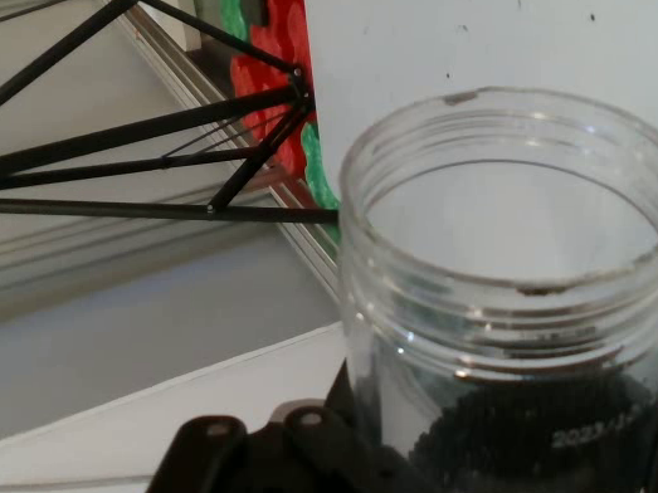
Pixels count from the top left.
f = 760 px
Prompt: I want to know how far the spot at pixel (x=8, y=69) is from the camera. No need to be exact.
Response: Around 182 cm.

Prompt: Estimate how far from the lens the spot at pixel (x=63, y=190) is. No need to be exact.
Response: Around 116 cm.

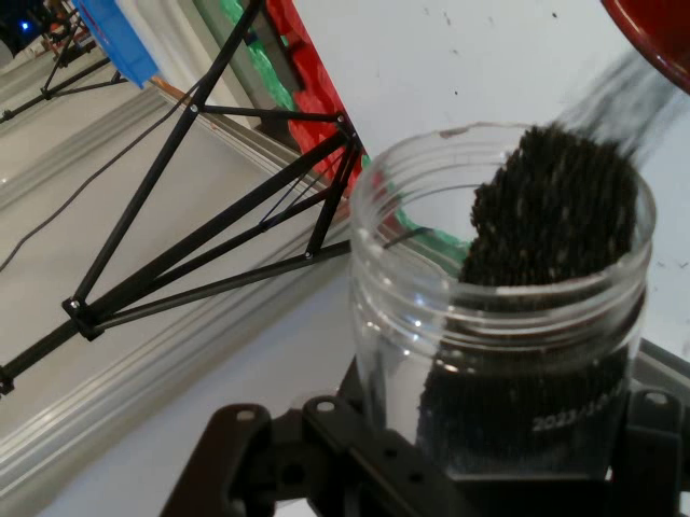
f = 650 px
Prompt: I want to know how far the spot at pixel (x=292, y=243) is from the camera. No need to be exact.
Response: Around 113 cm.

Prompt: Estimate how far from the lens the spot at pixel (x=329, y=268) is. No need to be exact.
Response: Around 110 cm.

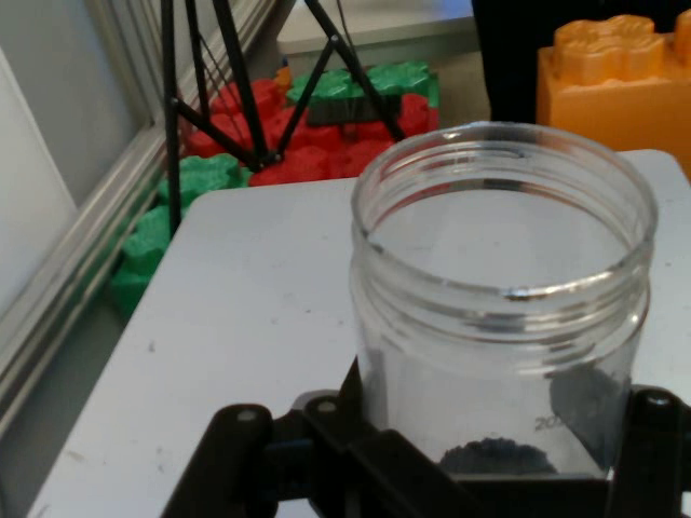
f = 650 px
Prompt: I want to know how far the spot at pixel (x=120, y=418) is from the camera. No need to be exact.
Response: Around 57 cm.

Prompt: Estimate how far from the lens the spot at pixel (x=334, y=41) is. No need to be exact.
Response: Around 90 cm.

